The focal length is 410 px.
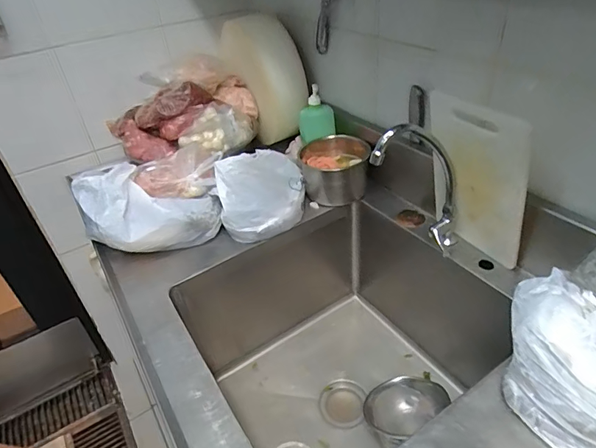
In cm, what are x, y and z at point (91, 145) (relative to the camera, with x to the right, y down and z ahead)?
(-66.1, -25.1, 132.8)

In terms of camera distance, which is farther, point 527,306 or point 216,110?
point 216,110

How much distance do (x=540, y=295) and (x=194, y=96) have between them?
0.887 meters

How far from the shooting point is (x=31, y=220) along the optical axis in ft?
4.069

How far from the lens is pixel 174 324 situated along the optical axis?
77.5 cm

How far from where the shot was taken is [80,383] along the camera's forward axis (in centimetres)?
160.8

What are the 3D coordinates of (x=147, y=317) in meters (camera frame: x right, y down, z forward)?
(-0.292, 0.181, 0.804)

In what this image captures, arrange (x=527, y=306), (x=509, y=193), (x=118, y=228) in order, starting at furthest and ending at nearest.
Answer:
(x=118, y=228) > (x=509, y=193) > (x=527, y=306)

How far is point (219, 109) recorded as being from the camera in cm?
108.8

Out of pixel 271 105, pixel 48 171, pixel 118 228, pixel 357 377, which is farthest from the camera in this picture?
pixel 271 105

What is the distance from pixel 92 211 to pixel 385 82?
2.463 feet

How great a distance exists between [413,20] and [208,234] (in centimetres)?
71.4

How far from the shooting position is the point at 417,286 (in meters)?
1.114

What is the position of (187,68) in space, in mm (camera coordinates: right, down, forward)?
(-295, -413, 1105)

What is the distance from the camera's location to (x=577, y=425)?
19.94 inches

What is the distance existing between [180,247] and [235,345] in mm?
305

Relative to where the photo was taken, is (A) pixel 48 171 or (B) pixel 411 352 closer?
(B) pixel 411 352

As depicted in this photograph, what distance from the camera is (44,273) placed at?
137.8cm

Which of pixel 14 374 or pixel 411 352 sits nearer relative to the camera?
pixel 411 352

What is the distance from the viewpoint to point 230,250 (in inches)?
36.62

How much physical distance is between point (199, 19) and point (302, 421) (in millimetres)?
1155

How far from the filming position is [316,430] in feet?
3.108

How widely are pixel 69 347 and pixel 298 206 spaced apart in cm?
113.9
